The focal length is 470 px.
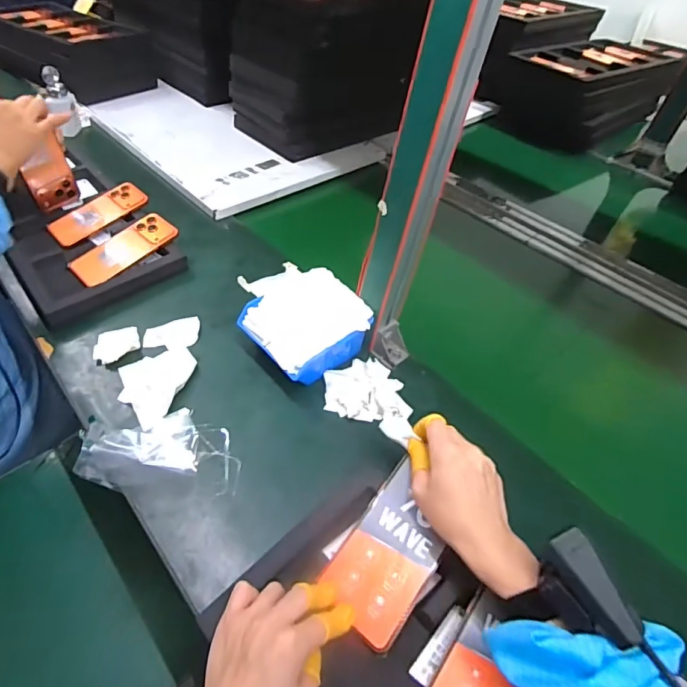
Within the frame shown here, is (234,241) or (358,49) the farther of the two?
(358,49)

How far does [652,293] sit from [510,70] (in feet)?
2.353

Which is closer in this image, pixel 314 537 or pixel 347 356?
pixel 314 537

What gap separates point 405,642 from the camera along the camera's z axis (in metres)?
0.431

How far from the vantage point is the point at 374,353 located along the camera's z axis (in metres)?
0.650

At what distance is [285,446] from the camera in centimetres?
55.3

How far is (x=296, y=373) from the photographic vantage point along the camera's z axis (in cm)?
56.8

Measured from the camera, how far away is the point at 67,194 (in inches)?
29.67

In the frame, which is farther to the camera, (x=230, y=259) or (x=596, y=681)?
(x=230, y=259)

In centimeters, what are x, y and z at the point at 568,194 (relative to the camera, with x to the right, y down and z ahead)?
(55.7, -39.0, 128.6)

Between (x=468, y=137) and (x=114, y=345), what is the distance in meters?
1.085

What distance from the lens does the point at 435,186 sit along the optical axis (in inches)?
19.82

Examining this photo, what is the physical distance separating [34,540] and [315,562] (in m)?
0.452

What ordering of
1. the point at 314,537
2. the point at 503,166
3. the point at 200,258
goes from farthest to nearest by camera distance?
1. the point at 503,166
2. the point at 200,258
3. the point at 314,537

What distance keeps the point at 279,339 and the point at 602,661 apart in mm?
399

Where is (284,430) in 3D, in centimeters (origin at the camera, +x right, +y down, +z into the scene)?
(-7.6, 10.0, 56.8)

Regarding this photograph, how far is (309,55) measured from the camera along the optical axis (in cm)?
83.6

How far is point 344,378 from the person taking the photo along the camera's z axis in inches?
24.15

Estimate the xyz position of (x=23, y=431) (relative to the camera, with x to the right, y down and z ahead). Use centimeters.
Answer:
(-58.1, 15.8, 79.3)

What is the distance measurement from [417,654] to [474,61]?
506 millimetres

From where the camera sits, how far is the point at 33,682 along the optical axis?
55.9cm

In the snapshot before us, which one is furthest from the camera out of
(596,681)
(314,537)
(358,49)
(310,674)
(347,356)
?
(358,49)

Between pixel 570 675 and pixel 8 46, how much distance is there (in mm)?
1567
